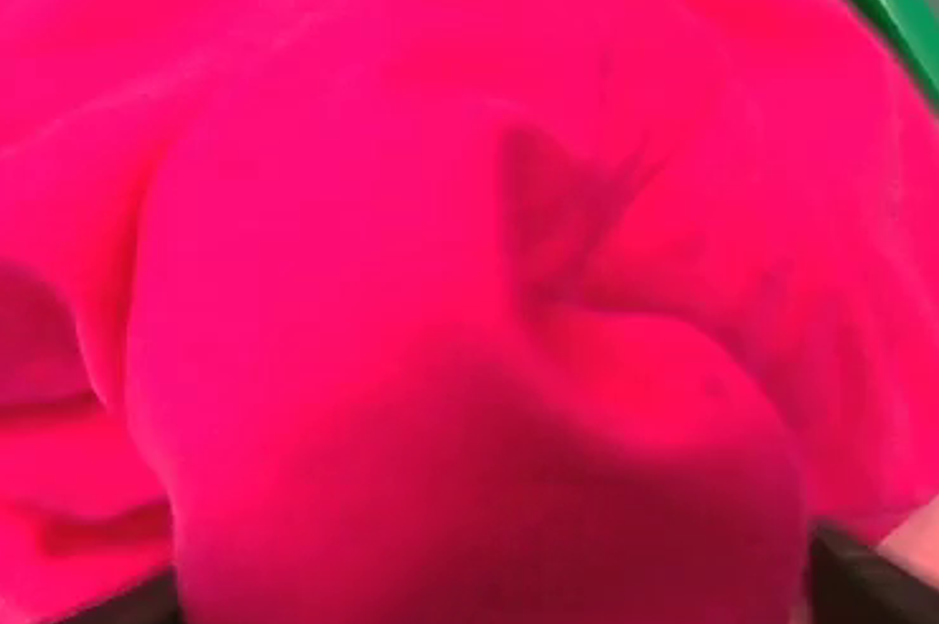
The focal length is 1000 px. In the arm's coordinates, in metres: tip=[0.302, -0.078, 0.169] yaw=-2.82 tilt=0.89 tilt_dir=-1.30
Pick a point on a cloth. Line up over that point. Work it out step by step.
Cloth: pixel (409, 237)
Where the gripper would land: (534, 542)
Gap right in the image ≈ -0.015 m
Gap up in the image ≈ 0.038 m
Image right, in the arm's axes = (cos(yaw), sin(yaw)) = (cos(-2.82), sin(-2.82)) = (-0.949, -0.316)
Image up, in the arm's axes = (-sin(yaw), cos(yaw)) = (0.316, -0.949)
Move = gap right × image right + gap up × image up = -0.015 × (-0.949, -0.316) + 0.038 × (0.316, -0.949) = (0.026, -0.031) m
Goal = tip + move = (0.302, -0.078) + (0.026, -0.031) = (0.328, -0.109) m
Distance to move = √(0.026² + (-0.031)²) = 0.040 m
Lined up already (within 0.02 m)? 0.040 ≥ 0.02, so no
